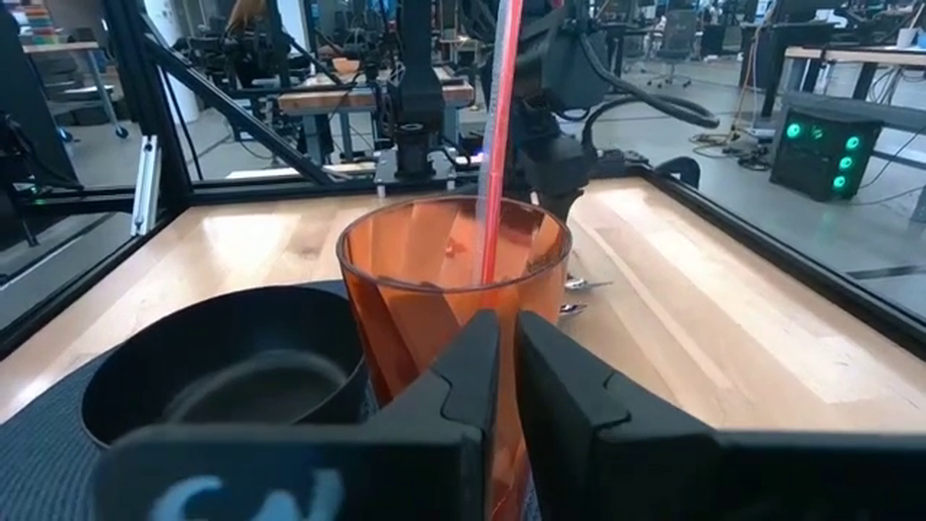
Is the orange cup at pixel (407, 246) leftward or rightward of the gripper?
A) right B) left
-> B) left
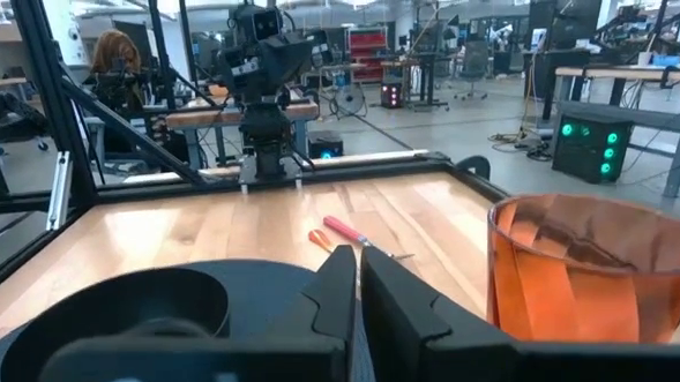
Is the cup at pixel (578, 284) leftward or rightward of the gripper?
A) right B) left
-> A) right
